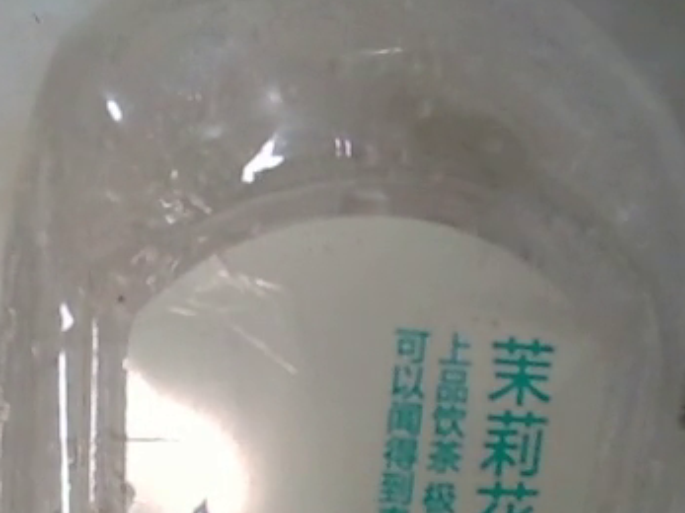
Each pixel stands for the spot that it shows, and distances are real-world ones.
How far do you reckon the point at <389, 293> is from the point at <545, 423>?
About 1.7 cm
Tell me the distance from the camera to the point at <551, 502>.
About 6.5 cm
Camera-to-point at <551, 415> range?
About 6.4 cm
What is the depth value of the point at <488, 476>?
About 6.3 cm
